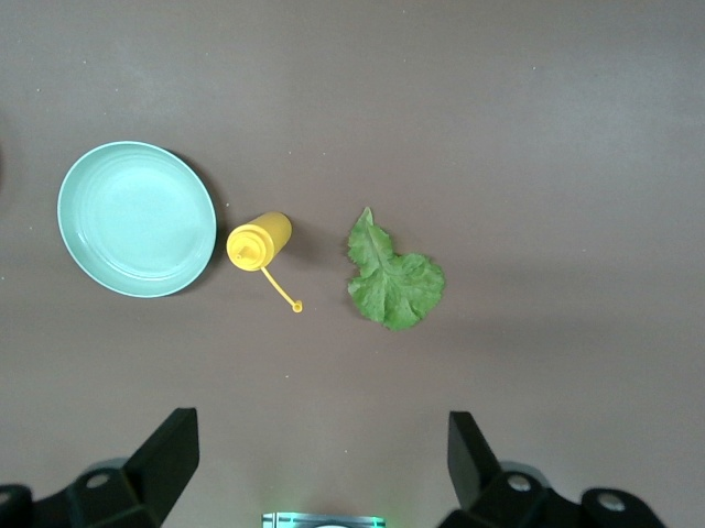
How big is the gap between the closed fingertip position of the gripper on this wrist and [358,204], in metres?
0.415

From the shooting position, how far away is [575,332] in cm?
59.8

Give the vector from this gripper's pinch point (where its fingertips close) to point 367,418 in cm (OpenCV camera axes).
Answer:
(2.9, 16.7, 46.7)

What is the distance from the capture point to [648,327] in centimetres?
59.6

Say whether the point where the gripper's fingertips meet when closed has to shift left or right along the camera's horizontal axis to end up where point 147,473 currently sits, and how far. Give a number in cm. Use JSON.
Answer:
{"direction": "left", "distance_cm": 4.5}

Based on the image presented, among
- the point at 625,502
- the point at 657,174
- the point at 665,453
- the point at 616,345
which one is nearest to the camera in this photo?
the point at 625,502

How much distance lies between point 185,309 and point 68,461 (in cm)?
32.0

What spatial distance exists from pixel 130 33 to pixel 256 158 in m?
0.205

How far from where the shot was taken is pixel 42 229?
0.561m

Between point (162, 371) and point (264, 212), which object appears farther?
point (162, 371)

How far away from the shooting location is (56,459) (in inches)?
25.42

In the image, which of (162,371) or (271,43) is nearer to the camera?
(271,43)

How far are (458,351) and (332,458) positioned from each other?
254mm

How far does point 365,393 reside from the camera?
62.0cm

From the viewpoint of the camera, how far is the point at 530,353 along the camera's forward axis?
1.985ft

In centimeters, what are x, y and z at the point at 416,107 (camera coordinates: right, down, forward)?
(7.6, -19.6, 52.5)

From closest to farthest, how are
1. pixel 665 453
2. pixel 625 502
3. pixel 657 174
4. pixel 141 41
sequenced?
pixel 625 502, pixel 141 41, pixel 657 174, pixel 665 453

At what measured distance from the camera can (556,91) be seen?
0.521 metres

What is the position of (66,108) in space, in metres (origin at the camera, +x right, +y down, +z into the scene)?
(-0.359, -0.196, 0.525)

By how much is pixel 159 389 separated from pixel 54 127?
37.8cm

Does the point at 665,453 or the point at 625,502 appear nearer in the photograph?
the point at 625,502

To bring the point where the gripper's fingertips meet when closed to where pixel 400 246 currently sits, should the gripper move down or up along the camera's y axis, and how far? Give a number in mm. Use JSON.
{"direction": "up", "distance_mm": 85}

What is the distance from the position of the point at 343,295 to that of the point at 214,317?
182 millimetres

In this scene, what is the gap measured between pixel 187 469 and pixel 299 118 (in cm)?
46.1

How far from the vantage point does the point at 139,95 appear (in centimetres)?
52.1

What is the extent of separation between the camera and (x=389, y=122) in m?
0.529

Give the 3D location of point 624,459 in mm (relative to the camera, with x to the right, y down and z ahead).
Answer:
(413, 297, 648)
